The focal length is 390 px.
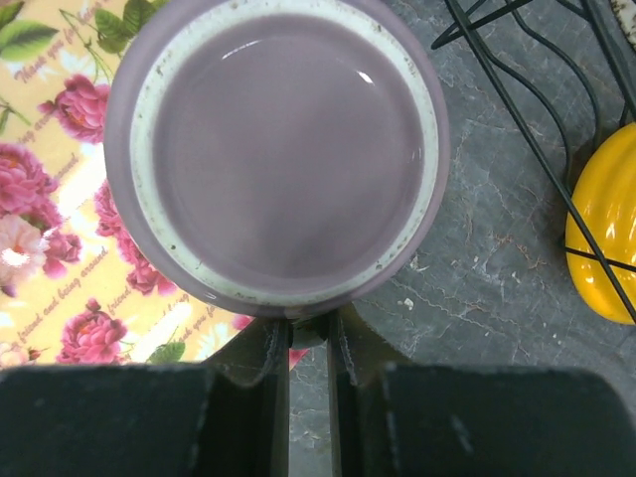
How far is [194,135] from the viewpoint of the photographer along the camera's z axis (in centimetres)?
8.3

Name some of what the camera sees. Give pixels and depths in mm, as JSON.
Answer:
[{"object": "glossy lavender ceramic mug", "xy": [278, 149], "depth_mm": 88}]

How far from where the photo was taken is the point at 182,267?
8.6 centimetres

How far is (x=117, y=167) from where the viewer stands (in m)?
0.079

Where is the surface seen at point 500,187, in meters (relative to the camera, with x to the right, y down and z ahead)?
(0.112, -0.032, 0.236)

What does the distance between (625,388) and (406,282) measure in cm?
20.9

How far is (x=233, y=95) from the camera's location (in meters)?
0.083

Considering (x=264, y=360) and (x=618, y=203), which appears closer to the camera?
(x=264, y=360)

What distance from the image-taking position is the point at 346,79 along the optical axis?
0.087 metres

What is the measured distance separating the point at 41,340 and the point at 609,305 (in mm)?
304

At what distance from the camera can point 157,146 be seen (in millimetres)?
80

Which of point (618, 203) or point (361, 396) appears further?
point (618, 203)

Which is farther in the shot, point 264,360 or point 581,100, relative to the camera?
point 581,100

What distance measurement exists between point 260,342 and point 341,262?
0.088 ft

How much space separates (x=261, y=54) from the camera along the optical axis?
8.2cm

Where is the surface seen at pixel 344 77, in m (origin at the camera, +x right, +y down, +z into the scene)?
(0.006, -0.036, 0.087)

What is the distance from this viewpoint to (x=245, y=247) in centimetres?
9.0

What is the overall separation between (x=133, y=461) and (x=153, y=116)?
2.63 inches
